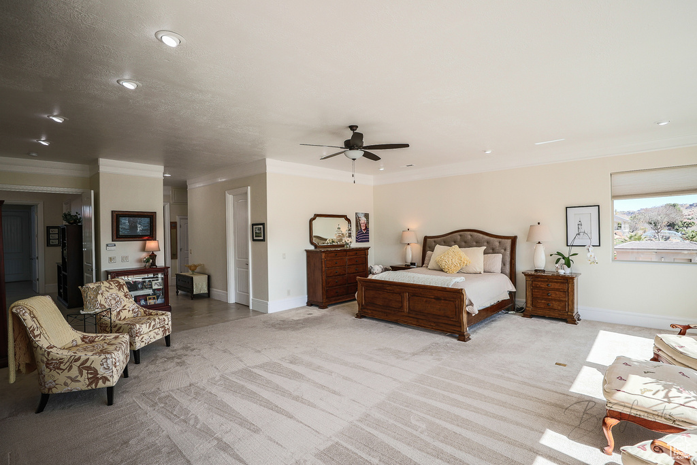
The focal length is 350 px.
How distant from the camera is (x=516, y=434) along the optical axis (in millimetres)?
2357

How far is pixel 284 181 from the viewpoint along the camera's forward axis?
6344 millimetres

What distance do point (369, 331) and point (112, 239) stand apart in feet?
14.9

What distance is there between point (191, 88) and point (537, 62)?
112 inches

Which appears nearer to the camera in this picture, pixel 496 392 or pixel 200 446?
pixel 200 446

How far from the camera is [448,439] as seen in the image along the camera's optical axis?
2.32m

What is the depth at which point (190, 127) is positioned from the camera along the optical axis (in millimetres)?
4141

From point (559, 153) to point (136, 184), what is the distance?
717 centimetres

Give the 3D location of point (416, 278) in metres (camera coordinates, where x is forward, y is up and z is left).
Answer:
(5.06, -0.68, -1.00)

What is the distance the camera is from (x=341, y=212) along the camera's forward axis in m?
7.41

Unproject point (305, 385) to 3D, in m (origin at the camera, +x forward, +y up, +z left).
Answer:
(3.15, -1.39, 0.39)

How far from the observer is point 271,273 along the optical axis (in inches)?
243

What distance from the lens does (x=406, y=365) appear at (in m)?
3.61

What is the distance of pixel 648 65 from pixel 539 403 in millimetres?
2805

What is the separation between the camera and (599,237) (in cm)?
527

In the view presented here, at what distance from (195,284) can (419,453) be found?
21.1 ft

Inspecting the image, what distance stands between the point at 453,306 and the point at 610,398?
2.33m

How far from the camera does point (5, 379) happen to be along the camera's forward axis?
3.40 metres

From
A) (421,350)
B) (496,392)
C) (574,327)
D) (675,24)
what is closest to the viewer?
(675,24)

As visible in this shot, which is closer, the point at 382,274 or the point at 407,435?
the point at 407,435

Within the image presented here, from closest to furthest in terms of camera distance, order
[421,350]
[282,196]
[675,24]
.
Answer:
1. [675,24]
2. [421,350]
3. [282,196]

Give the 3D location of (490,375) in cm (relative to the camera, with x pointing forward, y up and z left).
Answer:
(332, -137, -136)
